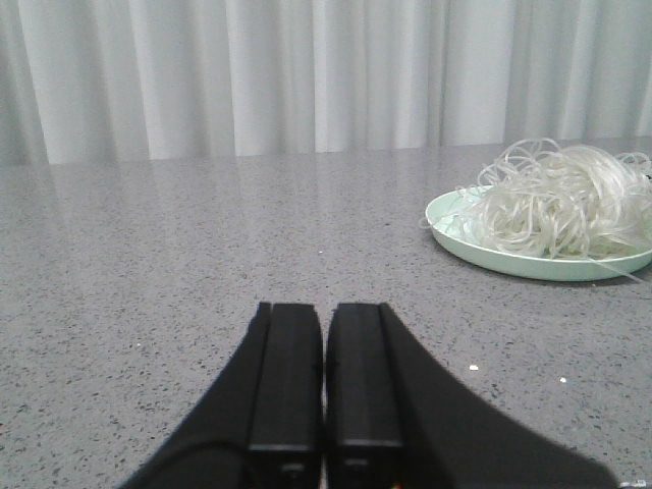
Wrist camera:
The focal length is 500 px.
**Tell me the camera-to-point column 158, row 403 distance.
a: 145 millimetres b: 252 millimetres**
b

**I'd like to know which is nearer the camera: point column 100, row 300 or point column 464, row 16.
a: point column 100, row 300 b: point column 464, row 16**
a

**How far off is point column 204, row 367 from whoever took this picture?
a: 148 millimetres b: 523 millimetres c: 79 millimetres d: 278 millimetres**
d

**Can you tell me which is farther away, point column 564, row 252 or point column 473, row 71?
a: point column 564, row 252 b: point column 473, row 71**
b

